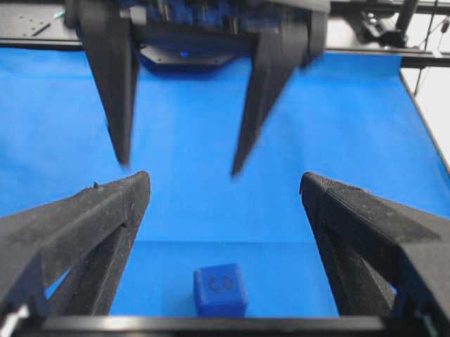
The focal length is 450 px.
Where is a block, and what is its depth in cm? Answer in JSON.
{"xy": [221, 289], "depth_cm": 33.8}
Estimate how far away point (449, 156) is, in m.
0.548
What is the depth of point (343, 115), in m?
0.595
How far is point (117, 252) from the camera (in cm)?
13.7
